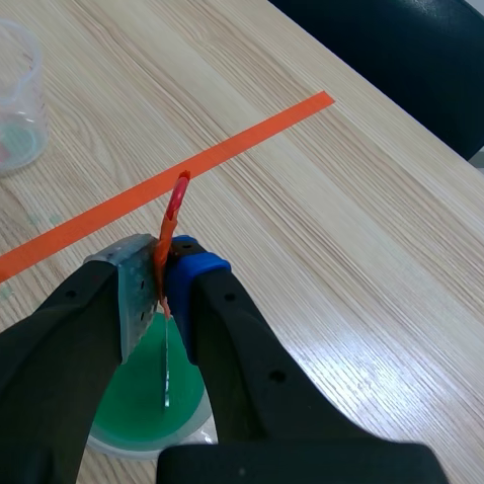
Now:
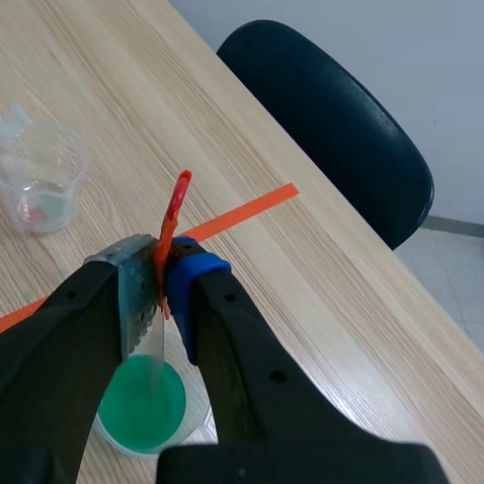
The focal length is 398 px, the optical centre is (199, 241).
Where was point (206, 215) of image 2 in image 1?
[216, 136]
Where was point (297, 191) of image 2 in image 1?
[332, 100]
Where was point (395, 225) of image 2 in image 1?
[465, 129]
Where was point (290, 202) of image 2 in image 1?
[324, 112]
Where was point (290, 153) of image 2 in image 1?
[317, 57]
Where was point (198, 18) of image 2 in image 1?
out of view
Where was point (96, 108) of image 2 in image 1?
[70, 28]
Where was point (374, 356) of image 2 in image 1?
[462, 295]
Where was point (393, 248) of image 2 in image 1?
[468, 158]
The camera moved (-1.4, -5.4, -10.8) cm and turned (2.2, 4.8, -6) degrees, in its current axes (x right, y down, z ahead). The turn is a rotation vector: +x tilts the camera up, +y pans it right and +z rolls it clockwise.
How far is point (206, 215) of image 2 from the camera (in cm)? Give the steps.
Match in image 1: (216, 136)
Lens distortion: small
Without the rotation = (216, 136) rotated by (-2.2, -4.8, 6) degrees = (193, 153)
Parallax in y = 153 - 215 = -62 px
Pixels from centre = 153 - 241 = -88 px
Depth = (focal length * move down - pixels from centre * move ahead) / parallax = (398 * (-5.4) - (-88) * (-10.8)) / (-62) = (-2149.2 - 950.4) / (-62) = -3099.6 / (-62) = 50.0 cm
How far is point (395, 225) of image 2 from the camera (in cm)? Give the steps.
Match in image 1: (465, 129)
Lens distortion: too large to triangulate
Depth: about 55.8 cm
